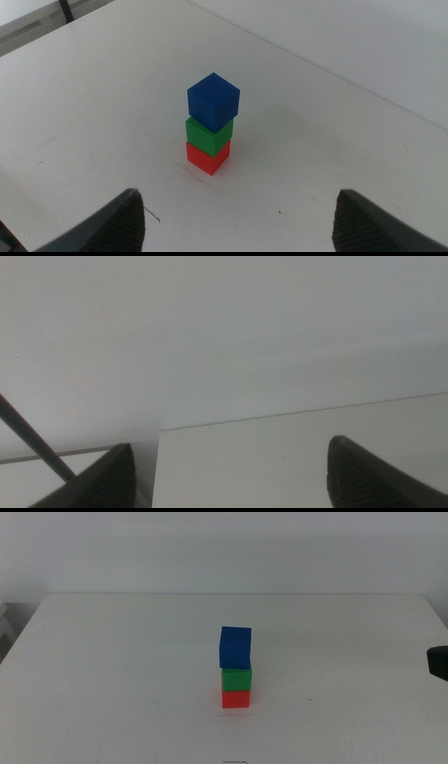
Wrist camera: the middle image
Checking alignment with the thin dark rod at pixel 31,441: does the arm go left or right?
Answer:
left
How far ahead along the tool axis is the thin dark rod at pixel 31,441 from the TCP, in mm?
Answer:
300 millimeters
